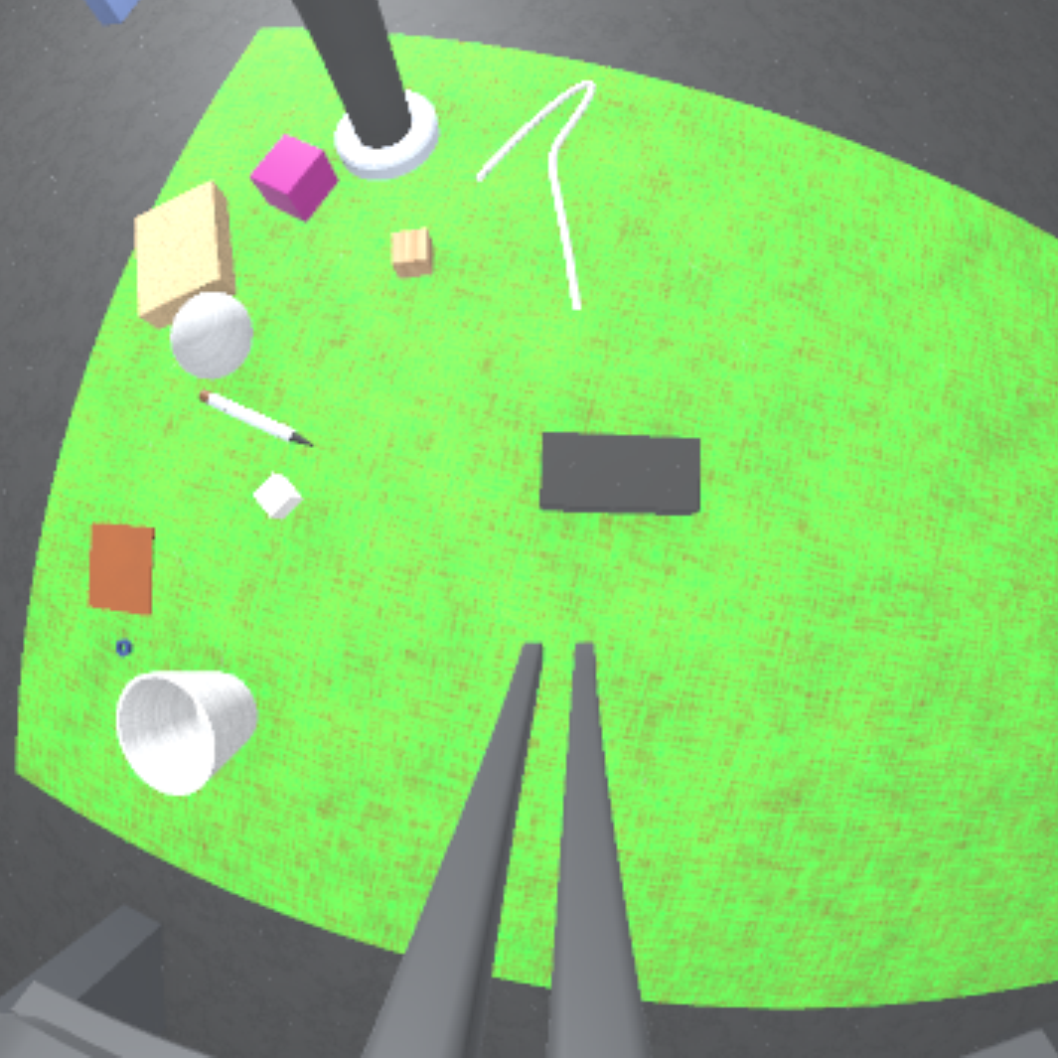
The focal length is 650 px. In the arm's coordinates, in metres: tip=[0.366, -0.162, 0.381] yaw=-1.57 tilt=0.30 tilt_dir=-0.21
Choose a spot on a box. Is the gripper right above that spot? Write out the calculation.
Box: at (621, 475)
Where the gripper would land: (557, 596)
Offset right in the image ≈ 0.043 m
Offset up in the image ≈ 0.081 m
Image right, in the arm's axes = (cos(yaw), sin(yaw)) = (cos(-1.57), sin(-1.57)) = (0.001, -1.000)
Image up, in the arm's axes = (-sin(yaw), cos(yaw)) = (1.000, 0.001)
Move = offset right × image right + offset up × image up = 0.043 × (0.001, -1.000) + 0.081 × (1.000, 0.001) = (0.081, -0.043) m
Target = tip + move = (0.366, -0.162) + (0.081, -0.043) = (0.447, -0.205) m
Length of the move = √(0.081² + (-0.043)²) = 0.092 m
Lined up (within 0.02 m)? 0.092 ≥ 0.02, so no
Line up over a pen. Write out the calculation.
Pen: at (251, 418)
Where the gripper would land: (557, 596)
Offset right in the image ≈ -0.234 m
Offset up in the image ≈ 0.128 m
Image right, in the arm's axes = (cos(yaw), sin(yaw)) = (cos(-1.57), sin(-1.57)) = (0.001, -1.000)
Image up, in the arm's axes = (-sin(yaw), cos(yaw)) = (1.000, 0.001)
Move = offset right × image right + offset up × image up = -0.234 × (0.001, -1.000) + 0.128 × (1.000, 0.001) = (0.128, 0.234) m
Target = tip + move = (0.366, -0.162) + (0.128, 0.234) = (0.494, 0.072) m
Length of the move = √(0.128² + 0.234²) = 0.267 m
Already lined up (within 0.02 m)? 0.267 ≥ 0.02, so no
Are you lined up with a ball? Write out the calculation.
Ball: at (213, 335)
Where the gripper would land: (557, 596)
Offset right in the image ≈ -0.249 m
Offset up in the image ≈ 0.178 m
Image right, in the arm's axes = (cos(yaw), sin(yaw)) = (cos(-1.57), sin(-1.57)) = (0.001, -1.000)
Image up, in the arm's axes = (-sin(yaw), cos(yaw)) = (1.000, 0.001)
Move = offset right × image right + offset up × image up = -0.249 × (0.001, -1.000) + 0.178 × (1.000, 0.001) = (0.178, 0.249) m
Target = tip + move = (0.366, -0.162) + (0.178, 0.249) = (0.544, 0.087) m
Length of the move = √(0.178² + 0.249²) = 0.306 m
Lined up (within 0.02 m)? 0.306 ≥ 0.02, so no
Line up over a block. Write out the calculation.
Block: at (278, 496)
Where the gripper would land: (557, 596)
Offset right in the image ≈ -0.200 m
Offset up in the image ≈ 0.068 m
Image right, in the arm's axes = (cos(yaw), sin(yaw)) = (cos(-1.57), sin(-1.57)) = (0.001, -1.000)
Image up, in the arm's axes = (-sin(yaw), cos(yaw)) = (1.000, 0.001)
Move = offset right × image right + offset up × image up = -0.200 × (0.001, -1.000) + 0.068 × (1.000, 0.001) = (0.068, 0.200) m
Target = tip + move = (0.366, -0.162) + (0.068, 0.200) = (0.434, 0.038) m
Length of the move = √(0.068² + 0.200²) = 0.211 m
Already lined up (within 0.02 m)? 0.211 ≥ 0.02, so no
